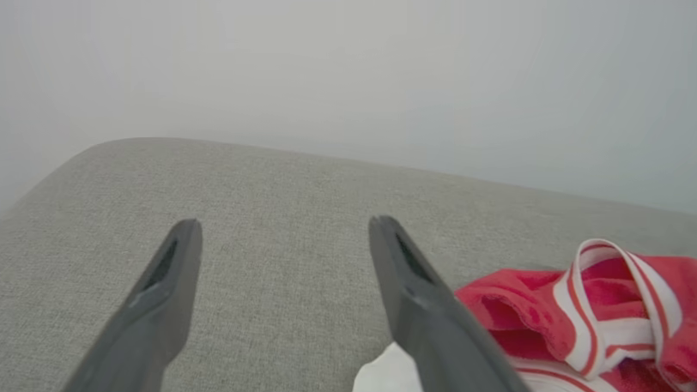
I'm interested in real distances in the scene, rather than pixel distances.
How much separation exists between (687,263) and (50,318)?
0.393 metres

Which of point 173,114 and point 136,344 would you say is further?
point 173,114

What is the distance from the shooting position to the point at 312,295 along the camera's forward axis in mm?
286

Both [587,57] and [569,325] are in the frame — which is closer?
[569,325]

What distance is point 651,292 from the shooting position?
0.260 metres

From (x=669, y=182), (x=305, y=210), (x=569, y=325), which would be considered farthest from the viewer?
(x=669, y=182)

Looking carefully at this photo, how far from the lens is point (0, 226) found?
323 mm

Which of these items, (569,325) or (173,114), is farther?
(173,114)

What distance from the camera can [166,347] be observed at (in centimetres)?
8.0

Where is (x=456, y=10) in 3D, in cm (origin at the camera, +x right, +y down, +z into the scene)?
(12.9, -22.5, 51.9)

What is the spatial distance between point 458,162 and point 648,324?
15.92 inches

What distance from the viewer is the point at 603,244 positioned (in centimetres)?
29.0

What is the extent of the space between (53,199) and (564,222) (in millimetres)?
459

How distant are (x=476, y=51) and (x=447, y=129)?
0.113 metres

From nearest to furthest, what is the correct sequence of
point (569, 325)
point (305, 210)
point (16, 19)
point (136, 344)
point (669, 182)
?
point (136, 344) → point (569, 325) → point (305, 210) → point (16, 19) → point (669, 182)

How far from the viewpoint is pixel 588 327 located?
0.766 feet

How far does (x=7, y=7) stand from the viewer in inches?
20.04

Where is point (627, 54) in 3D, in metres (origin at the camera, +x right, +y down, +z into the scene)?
(0.341, -0.175, 0.552)

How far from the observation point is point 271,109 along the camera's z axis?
59.3cm

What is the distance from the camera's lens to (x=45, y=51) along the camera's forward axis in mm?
546

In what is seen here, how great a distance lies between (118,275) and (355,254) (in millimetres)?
173

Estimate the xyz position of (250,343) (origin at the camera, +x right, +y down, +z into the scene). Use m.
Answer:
(-0.059, 0.088, 0.251)

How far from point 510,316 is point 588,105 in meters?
0.448
